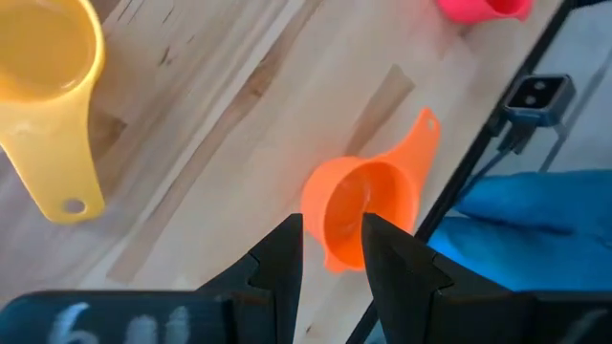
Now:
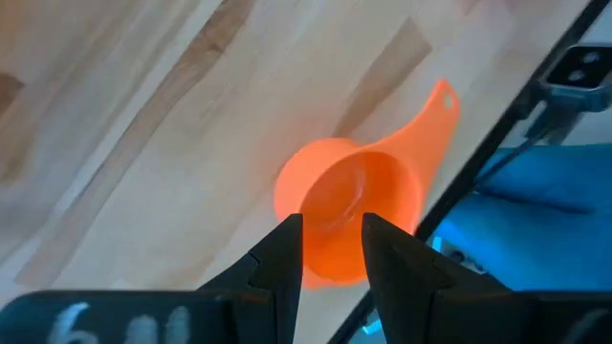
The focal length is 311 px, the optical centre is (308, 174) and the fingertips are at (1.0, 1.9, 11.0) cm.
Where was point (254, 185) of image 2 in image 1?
[285, 197]
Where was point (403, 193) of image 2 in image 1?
[401, 197]
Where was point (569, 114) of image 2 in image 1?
[530, 129]
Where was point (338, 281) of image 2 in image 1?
[355, 266]
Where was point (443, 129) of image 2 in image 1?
[429, 143]
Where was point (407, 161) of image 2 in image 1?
[404, 169]
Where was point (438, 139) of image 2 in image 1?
[427, 150]
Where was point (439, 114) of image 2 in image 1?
[425, 132]
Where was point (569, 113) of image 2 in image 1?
[530, 128]
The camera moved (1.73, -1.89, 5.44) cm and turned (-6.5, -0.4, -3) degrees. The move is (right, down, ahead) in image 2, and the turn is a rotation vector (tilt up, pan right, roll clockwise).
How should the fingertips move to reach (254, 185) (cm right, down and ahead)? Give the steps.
In image 1: (285, 197)
Lens distortion: small
With the camera's turn undone = (285, 197) rotated by (6.5, 0.4, 3) degrees = (287, 161)
Disparity in x = 287 - 254 = 33 px
Pixels from centre = 287 - 308 = -21 px
Depth = (focal length * move right - pixels from centre * move ahead) / disparity = (311 * 1.73 - (-21) * 5.44) / 33 = (538.03 - (-114.24)) / 33 = 652.27 / 33 = 19.8 cm
Right of the camera = (x - centre x) * depth / focal length = (254 - 308) * 19.8 / 311 = -3.4 cm
Down from the camera = (y - centre y) * depth / focal length = (185 - 174) * 19.8 / 311 = 0.7 cm
Offset = (right, down, depth) - fingertips = (-3.4, 0.7, 19.8) - (1.0, 1.9, 11.0) = (-4.4, -1.2, 8.8) cm
Would closing now pinch that exact spot? no
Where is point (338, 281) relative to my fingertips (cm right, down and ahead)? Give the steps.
In image 1: (355, 266)
Lens distortion: small
With the camera's turn undone = (355, 266) rotated by (6.5, 0.4, 3) degrees = (352, 231)
Disparity in y = 231 - 281 = -50 px
Pixels from centre = 231 - 174 = 57 px
Depth = (focal length * move down - pixels from centre * move ahead) / disparity = (311 * (-1.89) - 57 * 5.44) / (-50) = (-587.79 - 310.08) / (-50) = -897.87 / (-50) = 18.0 cm
Right of the camera = (x - centre x) * depth / focal length = (338 - 308) * 18.0 / 311 = 1.7 cm
Down from the camera = (y - centre y) * depth / focal length = (281 - 174) * 18.0 / 311 = 6.2 cm
Offset = (right, down, depth) - fingertips = (1.7, 6.2, 18.0) - (1.0, 1.9, 11.0) = (0.7, 4.3, 7.0) cm
Would closing now pinch that exact spot? no
